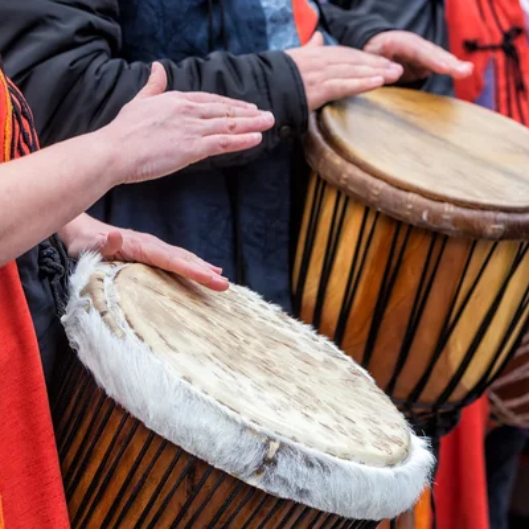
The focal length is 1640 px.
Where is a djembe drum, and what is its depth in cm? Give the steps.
Pixel: (429, 240)
Endpoints: (421, 427), (437, 97)
Span in pixels = √((437 − 421)² + (427 − 97)²) = 330 px
Real span ≈ 39.3 cm
Distance = focal length × real span ÷ span in pixels = 1640 × 39.3 ÷ 330 = 195.3 cm
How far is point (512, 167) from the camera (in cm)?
200.5
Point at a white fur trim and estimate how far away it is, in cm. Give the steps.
Pixel: (232, 429)
Endpoints: (62, 320), (398, 513)
Span in pixels = √((398 − 62)² + (513 − 320)²) = 387 px
Real span ≈ 34.7 cm
Distance = focal length × real span ÷ span in pixels = 1640 × 34.7 ÷ 387 = 147.0 cm
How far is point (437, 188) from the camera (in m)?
1.865
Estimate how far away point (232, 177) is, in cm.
196.5
